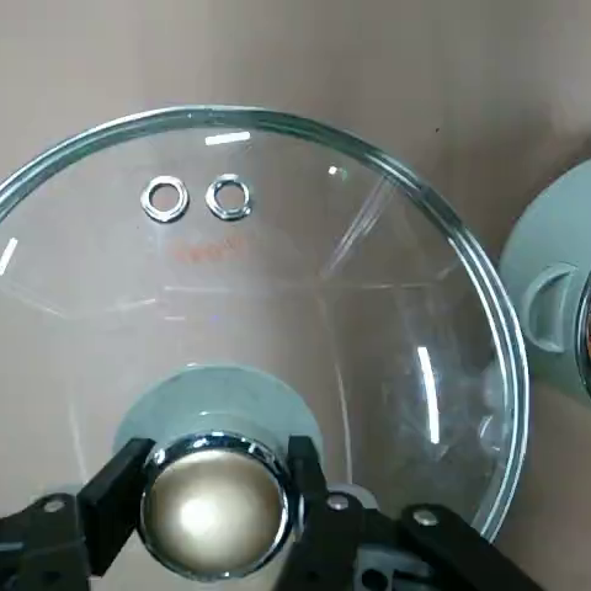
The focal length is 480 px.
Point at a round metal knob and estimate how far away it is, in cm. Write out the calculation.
Pixel: (214, 505)
Endpoints: (142, 512), (287, 512)
Span in pixels = 287 - 142 = 145 px
True span ≈ 3.9 cm
Depth = focal length * true span / span in pixels = 480 * 3.9 / 145 = 12.9 cm
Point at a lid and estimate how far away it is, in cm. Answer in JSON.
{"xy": [245, 240], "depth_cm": 21.1}
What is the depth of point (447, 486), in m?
0.19
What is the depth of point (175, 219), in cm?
20.1
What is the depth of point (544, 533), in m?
0.58
